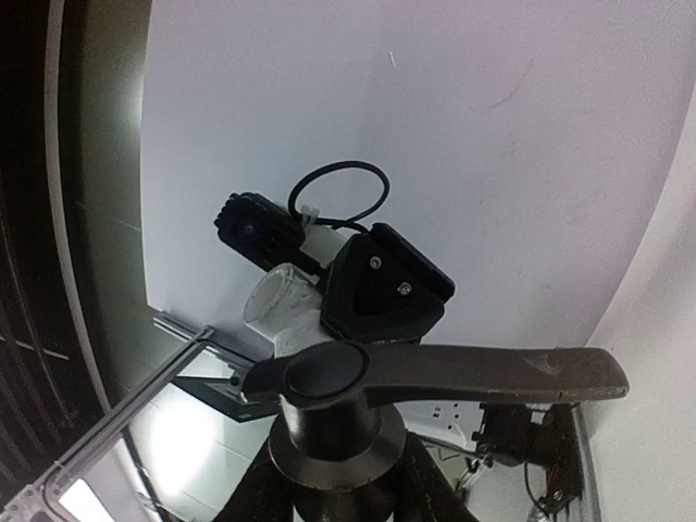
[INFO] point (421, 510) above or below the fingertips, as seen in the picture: below
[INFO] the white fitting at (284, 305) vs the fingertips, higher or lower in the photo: higher
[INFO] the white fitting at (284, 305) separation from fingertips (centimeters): 6.9
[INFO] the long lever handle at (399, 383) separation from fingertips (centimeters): 3.6
